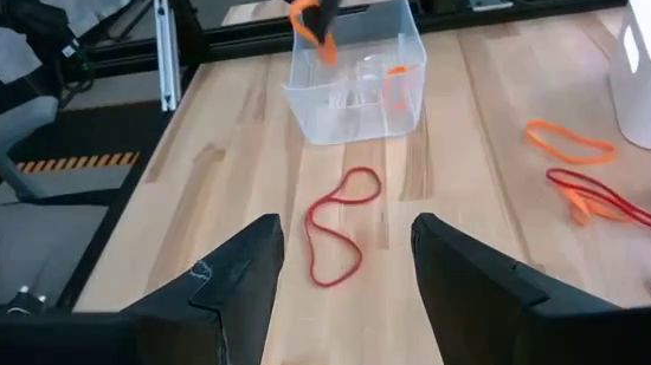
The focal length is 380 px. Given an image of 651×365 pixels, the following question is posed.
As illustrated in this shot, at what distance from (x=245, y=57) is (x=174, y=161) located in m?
0.218

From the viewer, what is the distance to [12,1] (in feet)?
1.705

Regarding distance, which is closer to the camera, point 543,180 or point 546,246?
point 546,246

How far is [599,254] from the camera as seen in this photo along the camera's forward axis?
282 mm

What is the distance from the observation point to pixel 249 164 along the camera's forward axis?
413mm

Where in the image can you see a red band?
[336,235]

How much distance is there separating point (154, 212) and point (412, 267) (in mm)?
261

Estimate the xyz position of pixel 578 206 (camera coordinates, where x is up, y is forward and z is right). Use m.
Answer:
(-0.018, 0.300, 0.194)

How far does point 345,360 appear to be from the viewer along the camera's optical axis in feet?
0.877

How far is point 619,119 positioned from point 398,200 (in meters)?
0.214

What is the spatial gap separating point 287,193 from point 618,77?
33.0 centimetres

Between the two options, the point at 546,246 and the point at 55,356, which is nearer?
the point at 55,356

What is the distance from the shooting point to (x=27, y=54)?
88.29 inches

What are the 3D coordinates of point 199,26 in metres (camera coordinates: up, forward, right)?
(0.232, 0.557, -0.187)

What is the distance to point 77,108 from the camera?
2.352 metres

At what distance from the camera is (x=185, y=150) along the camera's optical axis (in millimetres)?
449

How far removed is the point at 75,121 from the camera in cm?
224.6

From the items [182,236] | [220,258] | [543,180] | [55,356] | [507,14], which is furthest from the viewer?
[507,14]
